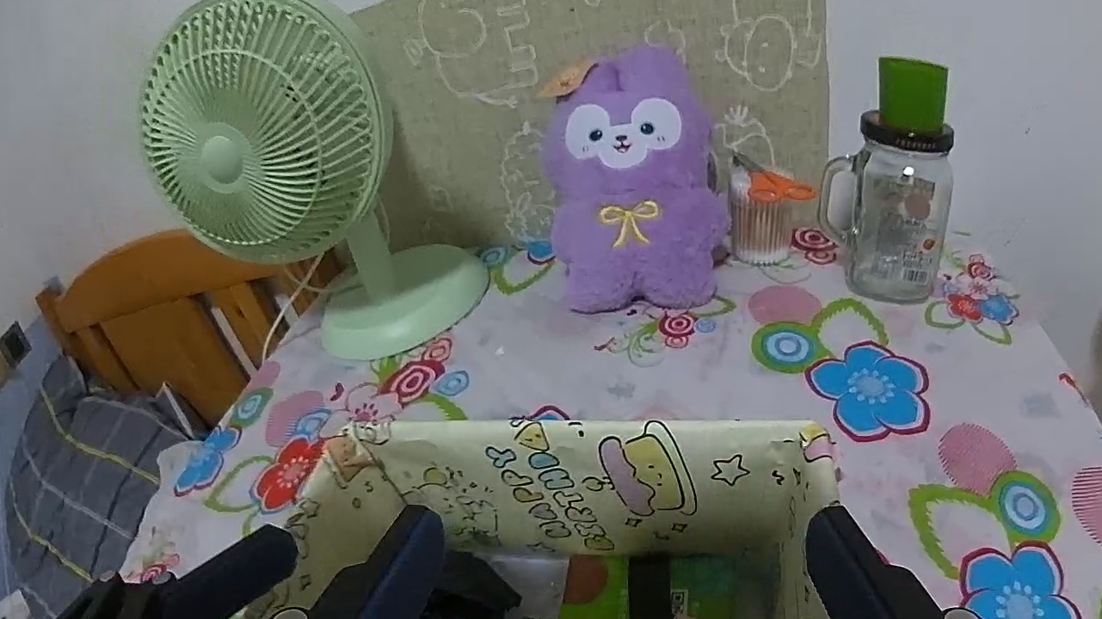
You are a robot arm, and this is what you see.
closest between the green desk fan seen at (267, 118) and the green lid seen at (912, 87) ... the green desk fan
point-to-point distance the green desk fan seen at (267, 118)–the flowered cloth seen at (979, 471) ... 47.3 cm
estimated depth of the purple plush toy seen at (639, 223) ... 37.5 cm
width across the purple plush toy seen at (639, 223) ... 11.8 cm
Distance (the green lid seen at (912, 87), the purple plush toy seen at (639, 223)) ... 22.2 cm
